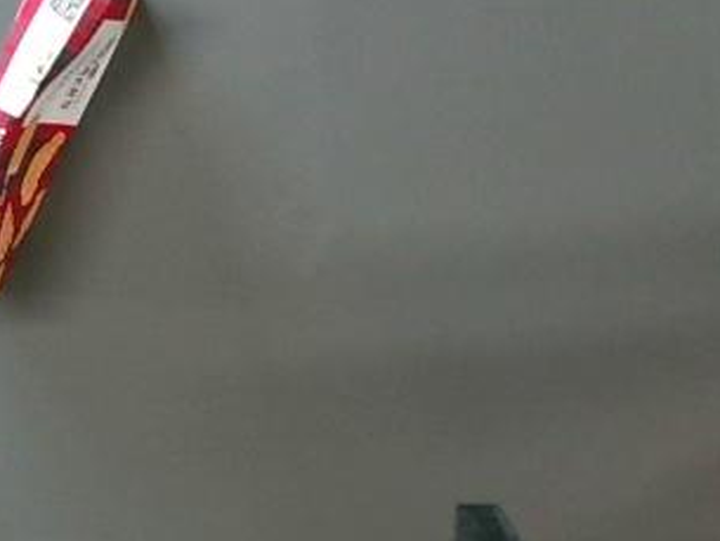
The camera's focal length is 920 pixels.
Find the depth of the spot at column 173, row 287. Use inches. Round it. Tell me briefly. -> The camera is separated from the spot at column 173, row 287 by 22 in.
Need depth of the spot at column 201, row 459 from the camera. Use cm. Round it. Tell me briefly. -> In camera coordinates, the spot at column 201, row 459 has a depth of 60 cm.
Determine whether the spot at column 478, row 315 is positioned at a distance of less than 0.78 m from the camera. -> yep
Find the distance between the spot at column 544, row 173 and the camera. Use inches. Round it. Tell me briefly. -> The distance from the camera to the spot at column 544, row 173 is 23 in.
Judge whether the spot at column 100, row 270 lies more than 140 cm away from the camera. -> nope
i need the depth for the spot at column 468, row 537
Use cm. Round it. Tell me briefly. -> From the lens, the spot at column 468, row 537 is about 14 cm away.
